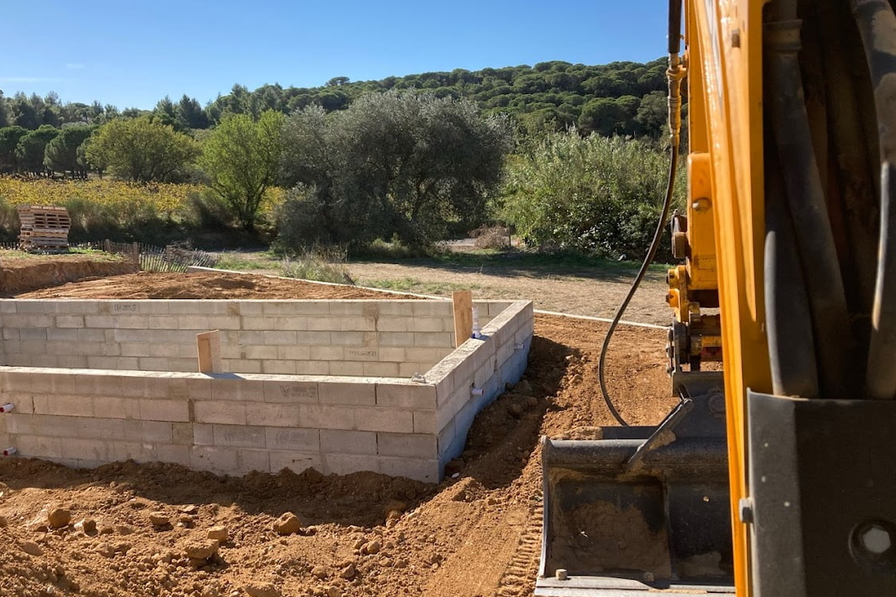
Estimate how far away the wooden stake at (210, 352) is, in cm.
634.4
